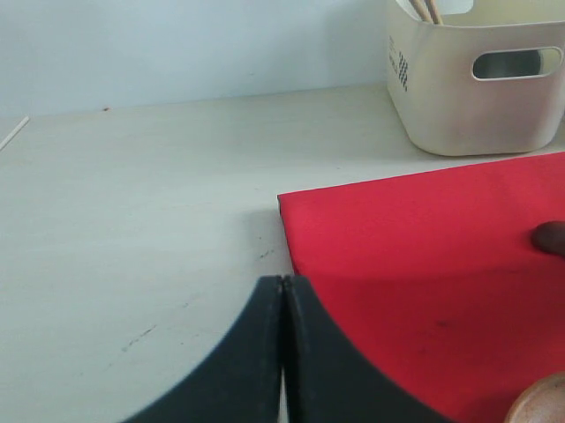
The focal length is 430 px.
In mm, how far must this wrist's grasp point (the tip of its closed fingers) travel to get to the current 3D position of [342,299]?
208

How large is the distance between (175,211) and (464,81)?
1.024ft

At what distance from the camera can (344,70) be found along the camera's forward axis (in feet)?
2.141

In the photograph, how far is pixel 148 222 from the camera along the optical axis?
43.1 centimetres

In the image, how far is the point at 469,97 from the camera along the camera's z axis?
0.432 meters

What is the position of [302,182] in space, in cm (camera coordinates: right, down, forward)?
(2.3, -1.0, 46.5)

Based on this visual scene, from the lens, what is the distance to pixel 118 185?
0.493m

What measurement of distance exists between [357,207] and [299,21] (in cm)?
33.0

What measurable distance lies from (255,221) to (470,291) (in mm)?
196

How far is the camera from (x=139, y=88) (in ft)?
2.146

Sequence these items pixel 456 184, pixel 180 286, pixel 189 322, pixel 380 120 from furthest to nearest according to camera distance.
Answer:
pixel 380 120, pixel 456 184, pixel 180 286, pixel 189 322

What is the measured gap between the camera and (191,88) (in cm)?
65.7

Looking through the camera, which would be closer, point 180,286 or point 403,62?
point 180,286

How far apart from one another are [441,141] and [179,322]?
32.6 cm

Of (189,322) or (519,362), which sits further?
(189,322)

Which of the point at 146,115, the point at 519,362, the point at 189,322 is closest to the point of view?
the point at 519,362

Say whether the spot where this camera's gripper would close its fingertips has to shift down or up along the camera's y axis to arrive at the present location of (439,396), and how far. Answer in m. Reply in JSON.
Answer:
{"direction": "down", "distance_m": 0.087}

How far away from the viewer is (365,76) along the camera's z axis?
2.160 feet

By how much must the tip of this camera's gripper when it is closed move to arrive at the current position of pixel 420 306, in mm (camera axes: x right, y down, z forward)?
(97, 49, 188)

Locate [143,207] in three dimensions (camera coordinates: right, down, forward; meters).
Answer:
(-0.143, 0.016, 0.453)

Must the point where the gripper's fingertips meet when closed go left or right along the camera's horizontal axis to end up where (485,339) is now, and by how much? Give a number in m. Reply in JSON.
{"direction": "right", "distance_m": 0.130}

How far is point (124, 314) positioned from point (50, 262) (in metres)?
0.110

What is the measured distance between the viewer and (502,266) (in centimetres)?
33.0

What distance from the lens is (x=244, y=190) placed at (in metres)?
0.462

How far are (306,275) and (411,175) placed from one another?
0.548 ft

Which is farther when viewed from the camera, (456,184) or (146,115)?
(146,115)

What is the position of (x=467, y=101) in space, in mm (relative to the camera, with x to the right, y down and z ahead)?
(185, -90, 435)
